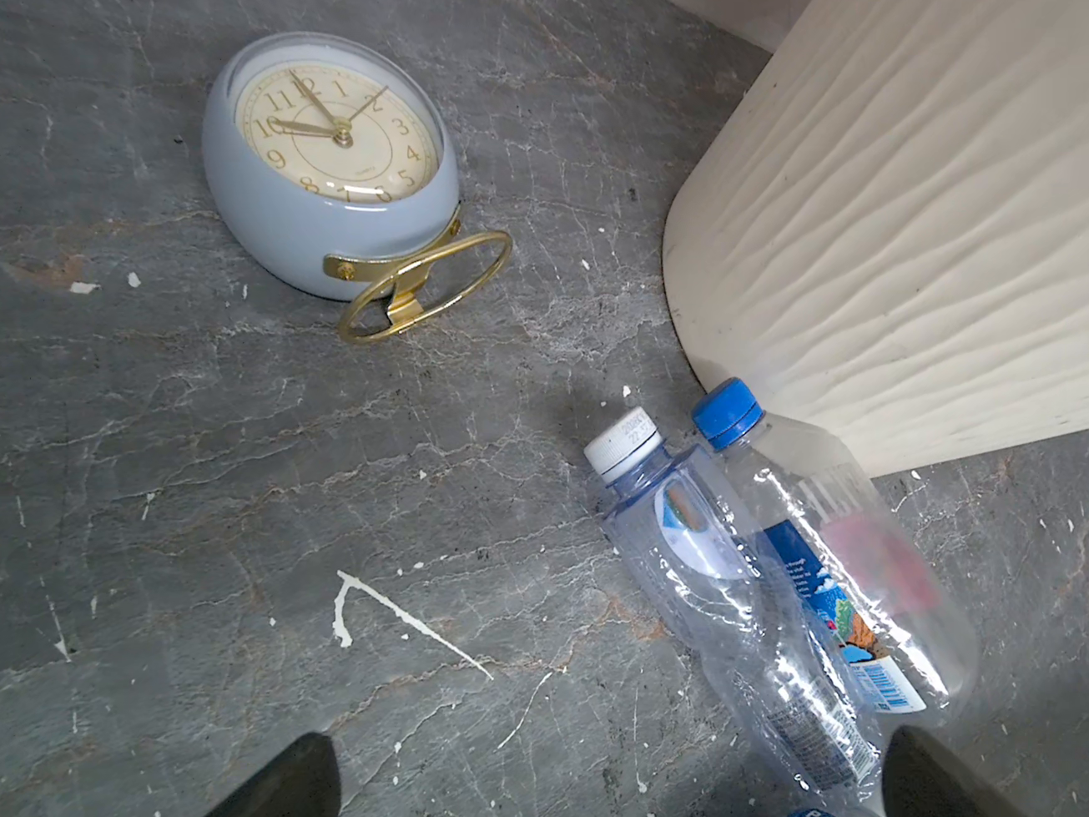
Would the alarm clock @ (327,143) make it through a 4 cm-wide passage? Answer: Nope.
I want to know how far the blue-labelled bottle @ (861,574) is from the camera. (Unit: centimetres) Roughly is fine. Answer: 25 cm.
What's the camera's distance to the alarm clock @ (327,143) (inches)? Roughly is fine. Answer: 8 in.
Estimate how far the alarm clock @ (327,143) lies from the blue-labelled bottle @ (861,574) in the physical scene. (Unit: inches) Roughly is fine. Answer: 11 in.
